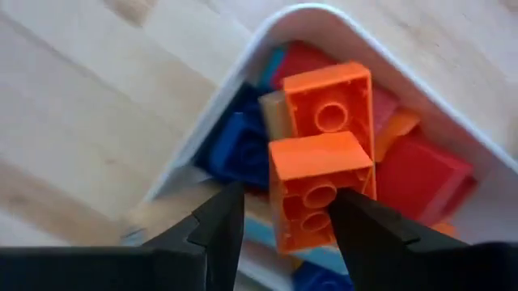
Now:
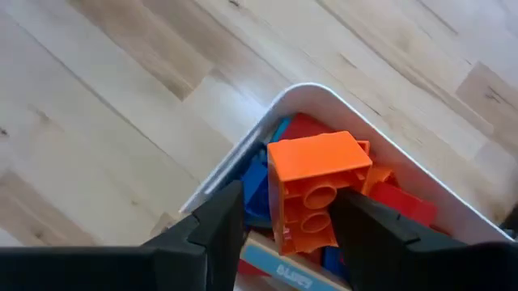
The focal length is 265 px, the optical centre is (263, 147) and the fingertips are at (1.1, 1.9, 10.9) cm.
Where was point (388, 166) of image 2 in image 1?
[413, 111]
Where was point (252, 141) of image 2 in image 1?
[237, 87]
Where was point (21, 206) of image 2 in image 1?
out of view
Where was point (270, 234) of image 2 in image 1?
[264, 197]
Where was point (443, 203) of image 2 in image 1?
[479, 158]
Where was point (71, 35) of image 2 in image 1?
out of view
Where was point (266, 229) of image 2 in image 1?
[258, 186]
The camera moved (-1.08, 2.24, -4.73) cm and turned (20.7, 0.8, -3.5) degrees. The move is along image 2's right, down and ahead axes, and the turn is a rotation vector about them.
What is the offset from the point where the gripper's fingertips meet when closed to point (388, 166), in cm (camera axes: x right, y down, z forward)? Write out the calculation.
Same point in image 1: (413, 111)
Lens distortion: small
With the camera's turn undone = (413, 111) rotated by (-20.7, -0.8, 3.5) degrees = (410, 217)
Parallax in y = 217 - 166 = 51 px
Pixels from centre = 217 - 147 = 70 px
Depth = (focal length * move down - pixels from centre * move ahead) / parallax = (265 * 2.24 - 70 * (-4.73)) / 51 = (593.6 - (-331.1)) / 51 = 924.7 / 51 = 18.1 cm
Right of the camera = (x - centre x) * depth / focal length = (388 - 263) * 18.1 / 265 = 8.5 cm
Down from the camera = (y - centre y) * depth / focal length = (166 - 147) * 18.1 / 265 = 1.3 cm
Offset = (right, down, depth) - fingertips = (8.5, 1.3, 18.1) - (1.1, 1.9, 10.9) = (7.4, -0.6, 7.2) cm
Between the fingers? no
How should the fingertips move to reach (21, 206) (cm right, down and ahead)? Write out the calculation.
Same point in image 1: out of view, so can't triangulate
Depth: about 22.1 cm
Right of the camera: about -20.5 cm
Down from the camera: about 5.0 cm
Offset = (right, down, depth) - fingertips = (-20.5, 5.0, 22.1) - (1.1, 1.9, 10.9) = (-21.6, 3.1, 11.2) cm
Between the fingers? no
